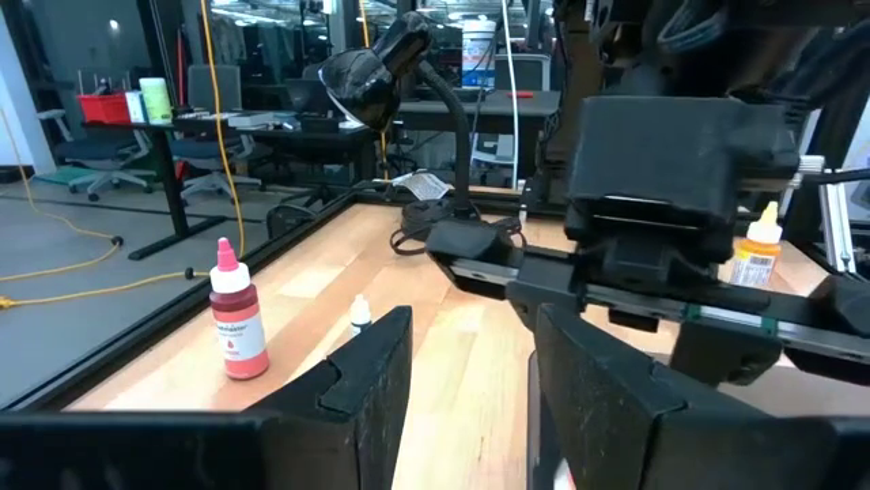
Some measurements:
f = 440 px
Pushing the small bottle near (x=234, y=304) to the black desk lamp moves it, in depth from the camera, farther
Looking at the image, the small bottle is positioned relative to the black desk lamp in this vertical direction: down.
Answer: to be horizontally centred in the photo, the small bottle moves right.
